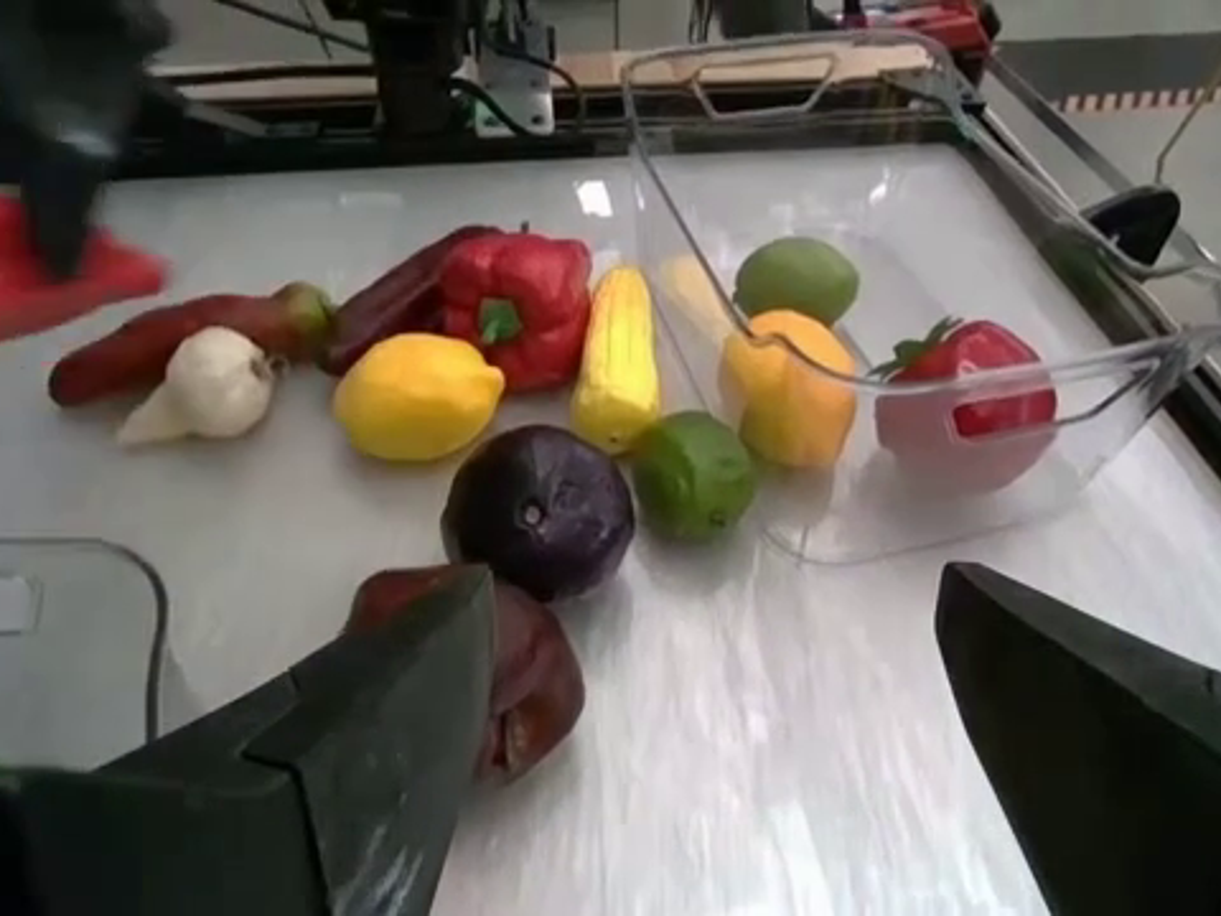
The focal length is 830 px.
If the lemon were pushed to the right in the image, would it end up nearer the photo's centre?
Answer:
yes
If the white garlic slides right in the image, does the sideways gap between it and the corn cob get smaller?
Answer:
yes
To place a cup beside the red strawberry @ (x=962, y=388) on the side away from the white garlic, should it go left or right of the red strawberry @ (x=962, y=388) in the image?
Answer:
right
Which side border of the image, right or left, has more space between it and the lemon?
Answer:
right
Suppose the robot wants the red strawberry @ (x=962, y=388) dead centre in its view. Should it rotate the camera left or right?
Answer:
right
Which statement about distance from the camera is true: the red strawberry @ (x=962, y=388) is nearer or the red pepper @ (x=510, y=288) is nearer?
Answer:
the red strawberry is nearer
